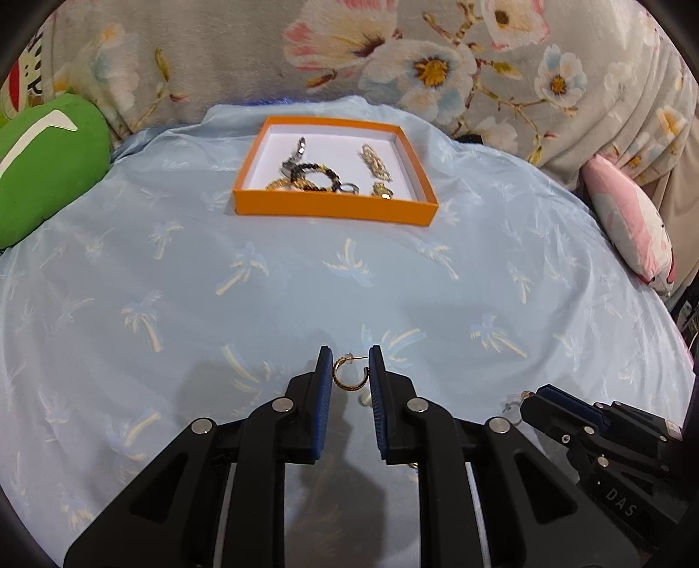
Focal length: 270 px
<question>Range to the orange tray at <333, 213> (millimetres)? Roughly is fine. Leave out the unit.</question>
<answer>258</answer>
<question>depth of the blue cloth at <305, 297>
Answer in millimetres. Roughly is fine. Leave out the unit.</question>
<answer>188</answer>
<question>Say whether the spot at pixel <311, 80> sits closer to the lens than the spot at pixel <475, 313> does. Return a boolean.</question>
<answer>False</answer>
